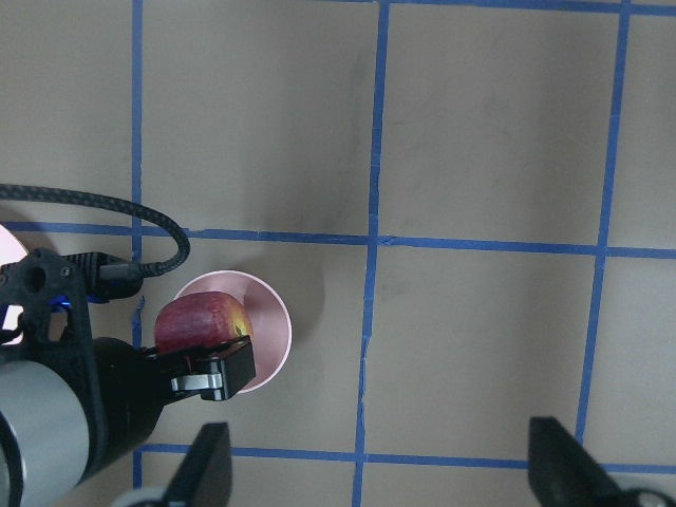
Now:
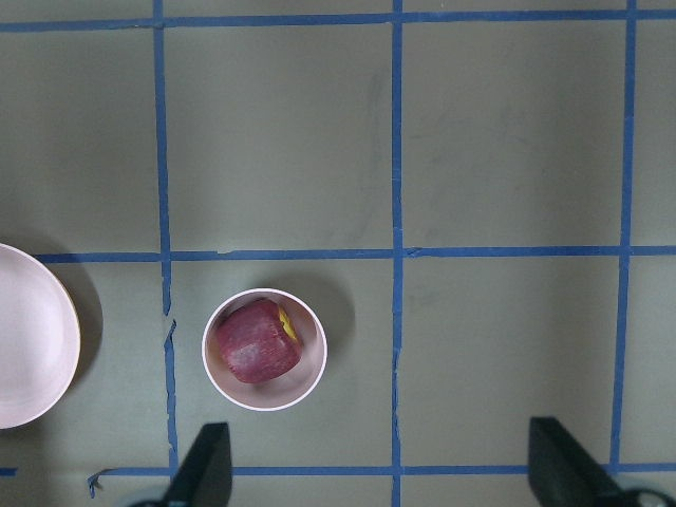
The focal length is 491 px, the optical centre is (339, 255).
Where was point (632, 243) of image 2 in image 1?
[609, 244]
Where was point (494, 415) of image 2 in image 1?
[460, 408]
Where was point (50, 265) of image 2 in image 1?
[15, 233]
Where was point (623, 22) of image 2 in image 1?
[616, 16]
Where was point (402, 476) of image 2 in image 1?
[365, 463]
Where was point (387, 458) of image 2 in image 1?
[350, 445]
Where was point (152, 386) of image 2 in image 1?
hidden
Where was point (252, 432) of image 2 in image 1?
[217, 412]
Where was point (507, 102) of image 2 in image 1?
[492, 93]
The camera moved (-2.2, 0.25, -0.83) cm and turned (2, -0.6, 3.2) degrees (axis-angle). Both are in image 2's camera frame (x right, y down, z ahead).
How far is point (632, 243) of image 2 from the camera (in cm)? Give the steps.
In image 1: (609, 244)
Lens distortion: small
Corrected for the turn = (609, 244) rotated by (-2, 0.6, -3.2) degrees = (615, 246)
Disparity in x = 615 − 632 = -17 px
Pixels from centre = 615 − 339 = 276 px
Depth = (focal length × move right − pixels from centre × move ahead) / disparity = (491 × (-2.2) − 276 × (-0.83)) / (-17) = (-1080.2 − (-229.08)) / (-17) = -851.12 / (-17) = 50.1 cm
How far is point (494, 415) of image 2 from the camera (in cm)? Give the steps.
In image 1: (460, 408)
Lens distortion: small
Corrected for the turn = (460, 408) rotated by (-2, 0.6, -3.2) degrees = (476, 420)
Disparity in x = 476 − 494 = -18 px
Pixels from centre = 476 − 339 = 137 px
Depth = (focal length × move right − pixels from centre × move ahead) / disparity = (491 × (-2.2) − 137 × (-0.83)) / (-18) = (-1080.2 − (-113.71)) / (-18) = -966.49 / (-18) = 53.7 cm
